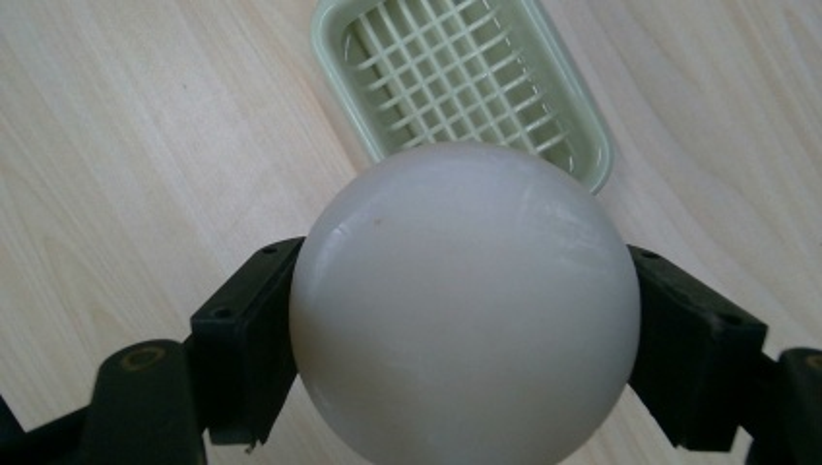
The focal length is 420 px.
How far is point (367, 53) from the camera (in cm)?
18.4
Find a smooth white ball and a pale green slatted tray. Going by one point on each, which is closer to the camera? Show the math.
Smooth white ball: pixel (466, 307), depth: about 7.1 cm
Pale green slatted tray: pixel (464, 78), depth: about 18.3 cm
Comparison: 7.1 < 18.3
Closer: smooth white ball
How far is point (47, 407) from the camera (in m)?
0.22
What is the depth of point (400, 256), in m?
0.07
